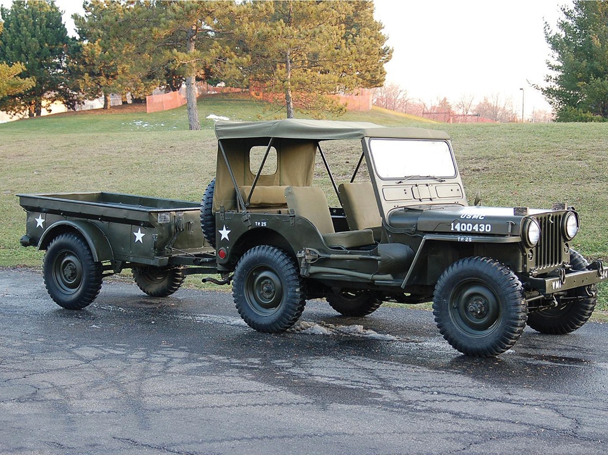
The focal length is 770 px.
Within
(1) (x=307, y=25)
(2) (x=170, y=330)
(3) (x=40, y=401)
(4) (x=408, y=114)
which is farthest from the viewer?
(4) (x=408, y=114)

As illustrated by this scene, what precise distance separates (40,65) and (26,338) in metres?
48.3

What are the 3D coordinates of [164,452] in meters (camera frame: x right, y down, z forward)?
(-0.80, 1.30, 4.43)

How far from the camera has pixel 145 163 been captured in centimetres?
2424

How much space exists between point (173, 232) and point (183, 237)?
0.16m

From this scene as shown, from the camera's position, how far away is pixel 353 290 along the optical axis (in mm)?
7831

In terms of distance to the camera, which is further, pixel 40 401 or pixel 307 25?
pixel 307 25

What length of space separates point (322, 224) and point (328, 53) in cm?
2756

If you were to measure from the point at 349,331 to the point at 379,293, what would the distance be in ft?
1.76

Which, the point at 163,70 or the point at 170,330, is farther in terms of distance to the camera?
the point at 163,70

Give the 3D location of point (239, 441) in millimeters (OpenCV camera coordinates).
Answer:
(-388, 1292, 4634)

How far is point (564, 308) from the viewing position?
742cm

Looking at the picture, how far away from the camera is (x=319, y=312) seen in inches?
355

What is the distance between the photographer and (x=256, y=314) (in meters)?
7.75

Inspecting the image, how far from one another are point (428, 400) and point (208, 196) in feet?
12.6

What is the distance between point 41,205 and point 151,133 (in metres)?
22.9

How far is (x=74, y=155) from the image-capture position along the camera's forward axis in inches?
1075

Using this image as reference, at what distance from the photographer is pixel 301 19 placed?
35813 mm

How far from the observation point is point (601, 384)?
5.84m

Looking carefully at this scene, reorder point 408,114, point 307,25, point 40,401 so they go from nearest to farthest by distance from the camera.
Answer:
point 40,401 < point 307,25 < point 408,114

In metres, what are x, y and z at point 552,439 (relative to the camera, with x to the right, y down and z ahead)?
(1.50, 1.28, 4.63)

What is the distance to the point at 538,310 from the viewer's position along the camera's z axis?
24.4 ft

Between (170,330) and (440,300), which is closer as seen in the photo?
(440,300)
